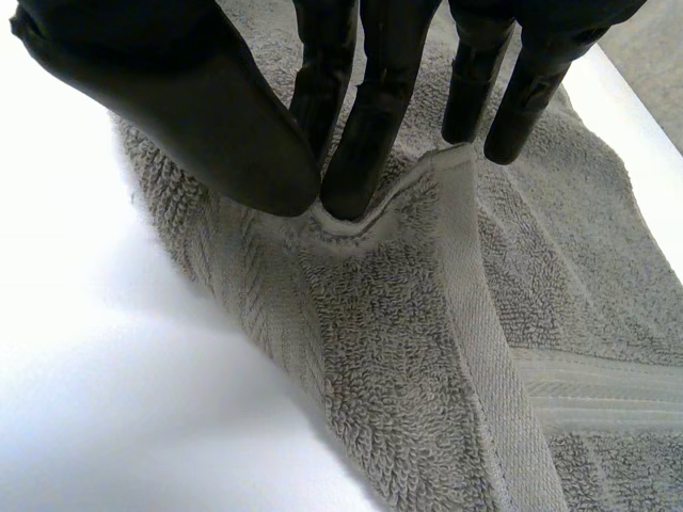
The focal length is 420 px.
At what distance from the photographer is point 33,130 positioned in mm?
141

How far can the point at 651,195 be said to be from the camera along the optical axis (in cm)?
45.2

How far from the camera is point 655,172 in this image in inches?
20.01

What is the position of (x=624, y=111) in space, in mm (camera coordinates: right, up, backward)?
(411, 202, -596)

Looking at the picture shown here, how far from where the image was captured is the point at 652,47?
686 millimetres

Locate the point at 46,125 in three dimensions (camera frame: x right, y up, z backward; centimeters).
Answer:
(-10.1, 4.4, -14.4)

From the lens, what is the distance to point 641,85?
0.69 metres

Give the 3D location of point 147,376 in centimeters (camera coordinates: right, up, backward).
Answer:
(-5.7, -3.7, -12.4)

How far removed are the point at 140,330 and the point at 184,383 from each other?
21mm

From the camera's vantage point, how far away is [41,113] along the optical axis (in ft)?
0.47

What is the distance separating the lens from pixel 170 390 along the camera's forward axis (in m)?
0.12

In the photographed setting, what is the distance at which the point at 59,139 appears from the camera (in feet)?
0.47

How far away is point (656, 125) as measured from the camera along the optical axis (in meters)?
0.65
